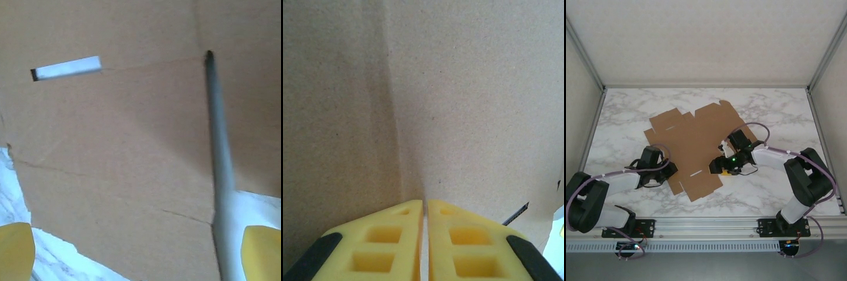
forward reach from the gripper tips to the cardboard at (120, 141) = 0.05 meters.
